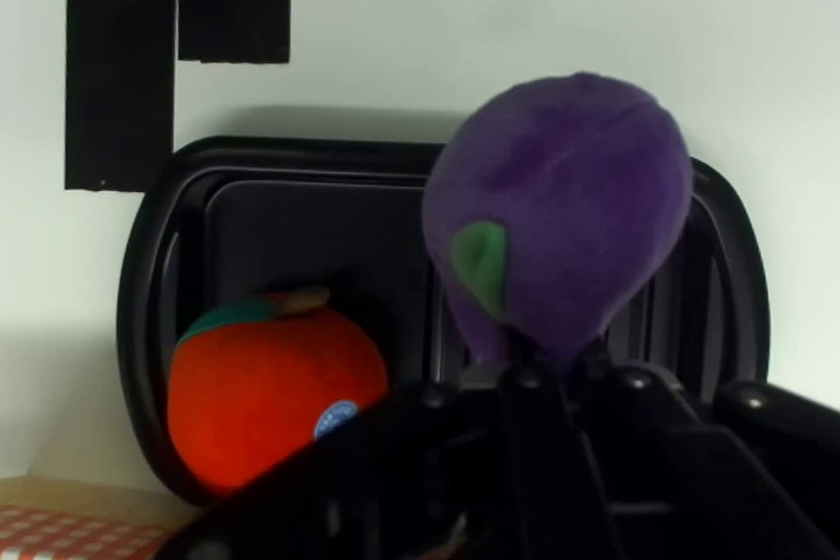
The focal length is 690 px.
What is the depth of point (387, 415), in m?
0.12
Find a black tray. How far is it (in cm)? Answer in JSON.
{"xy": [131, 317], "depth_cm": 29.0}
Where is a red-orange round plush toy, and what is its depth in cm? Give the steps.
Position in the image: (266, 392)
Edges: (169, 435), (349, 320)
Apparent size = √((349 - 169)² + (435 - 320)²) = 214 px
Real size ≈ 7.8 cm
Depth = focal length × real size / apparent size = 690 × 7.8 / 214 = 25.1 cm
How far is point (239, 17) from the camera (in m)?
0.30
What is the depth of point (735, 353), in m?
0.27
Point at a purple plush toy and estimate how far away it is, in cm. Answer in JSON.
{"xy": [564, 195], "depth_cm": 13.9}
